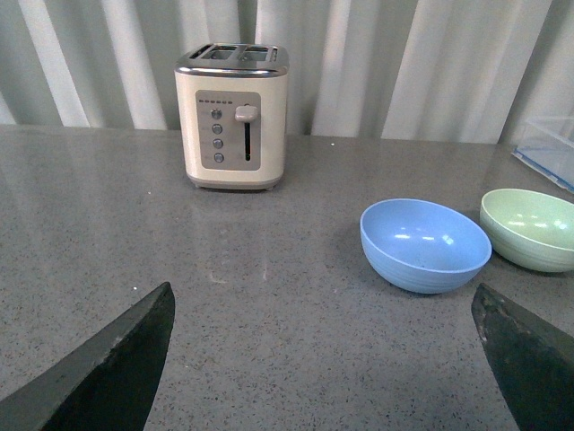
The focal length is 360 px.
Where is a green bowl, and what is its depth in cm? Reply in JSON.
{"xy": [529, 224], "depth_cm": 46.3}
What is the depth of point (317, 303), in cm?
35.6
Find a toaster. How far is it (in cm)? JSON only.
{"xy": [231, 84], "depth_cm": 44.5}
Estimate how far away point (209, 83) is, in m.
0.445
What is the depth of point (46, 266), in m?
0.389
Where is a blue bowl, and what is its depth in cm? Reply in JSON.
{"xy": [427, 249], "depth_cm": 42.2}
